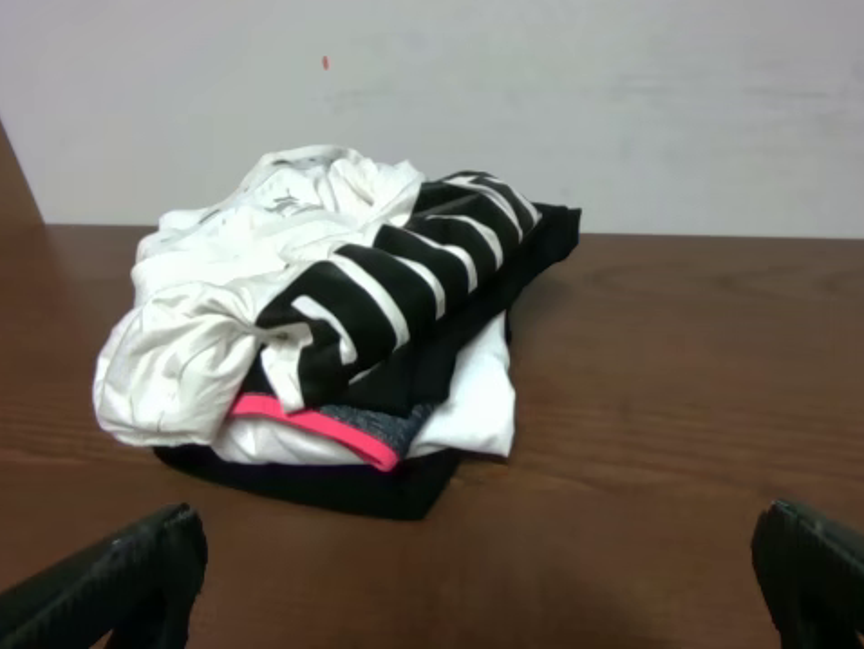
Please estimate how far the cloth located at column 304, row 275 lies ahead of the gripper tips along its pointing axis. About 18.2 cm along the axis.
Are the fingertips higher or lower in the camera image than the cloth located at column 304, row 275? In the camera image, the fingertips appear lower than the cloth located at column 304, row 275.
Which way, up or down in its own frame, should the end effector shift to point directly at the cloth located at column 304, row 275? For pointing at the cloth located at column 304, row 275, the required vertical shift in gripper coordinates is down.
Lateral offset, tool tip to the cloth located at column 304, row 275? For the cloth located at column 304, row 275: 8.2 cm to the left.
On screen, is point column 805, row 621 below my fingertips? Yes.
